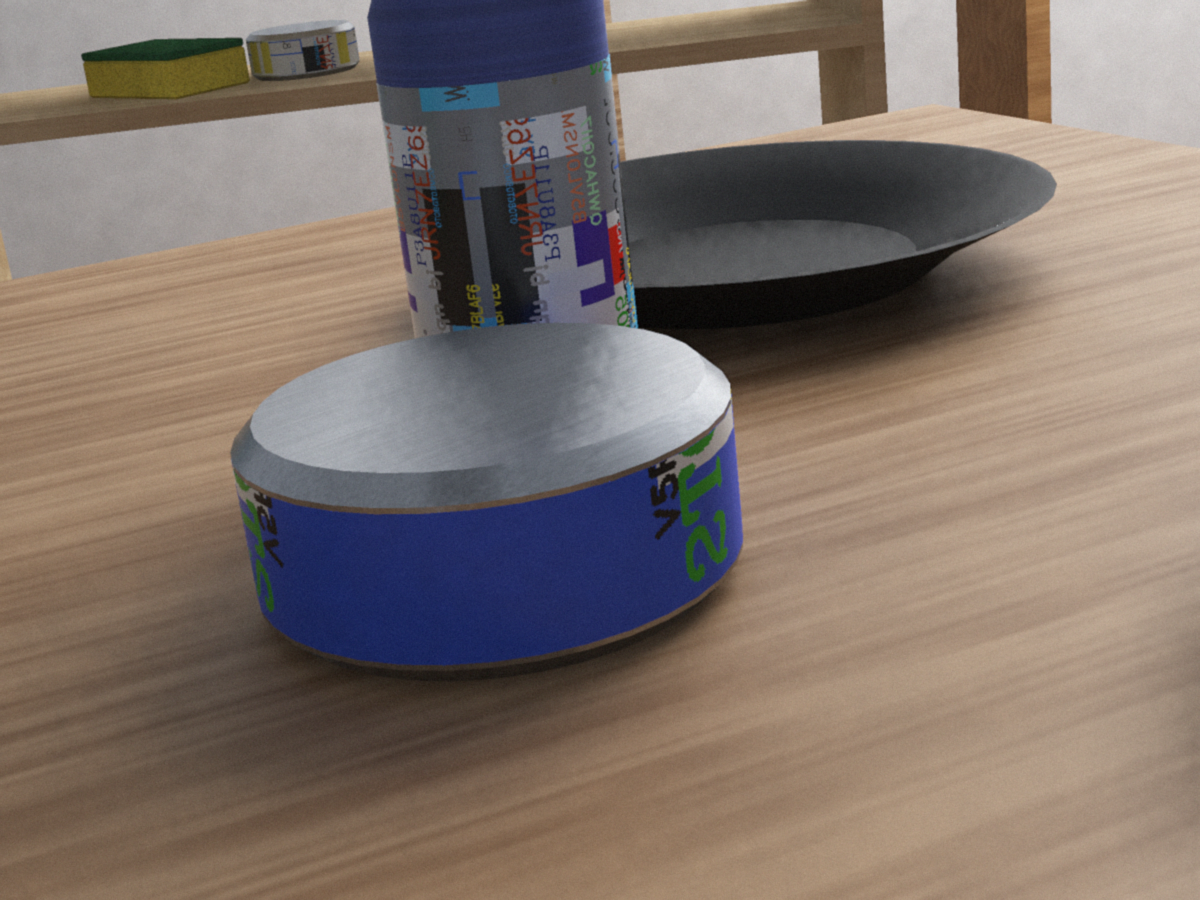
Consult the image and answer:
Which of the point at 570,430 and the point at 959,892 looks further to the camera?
the point at 570,430

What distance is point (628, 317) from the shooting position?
35.8 cm

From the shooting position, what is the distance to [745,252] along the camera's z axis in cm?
48.4

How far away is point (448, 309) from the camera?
1.134 feet

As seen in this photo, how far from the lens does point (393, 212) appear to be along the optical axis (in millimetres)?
612

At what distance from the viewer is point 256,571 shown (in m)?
0.280

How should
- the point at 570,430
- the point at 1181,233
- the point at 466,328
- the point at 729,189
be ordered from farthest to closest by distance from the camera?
the point at 729,189
the point at 1181,233
the point at 466,328
the point at 570,430

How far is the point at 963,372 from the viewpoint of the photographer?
1.238 ft

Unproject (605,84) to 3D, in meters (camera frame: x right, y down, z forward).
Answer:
(0.001, -0.074, 0.342)

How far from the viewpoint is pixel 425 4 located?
12.75 inches

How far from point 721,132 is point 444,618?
273.0 centimetres

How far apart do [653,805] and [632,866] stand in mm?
14

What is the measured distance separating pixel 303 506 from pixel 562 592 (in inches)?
1.64

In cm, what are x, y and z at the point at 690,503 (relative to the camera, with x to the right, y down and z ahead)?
(1.4, 0.8, 26.6)

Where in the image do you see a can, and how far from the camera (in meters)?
(490, 499), 0.249 meters

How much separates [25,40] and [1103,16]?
180.7 centimetres

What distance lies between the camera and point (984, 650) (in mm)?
255

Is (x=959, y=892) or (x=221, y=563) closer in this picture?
(x=959, y=892)
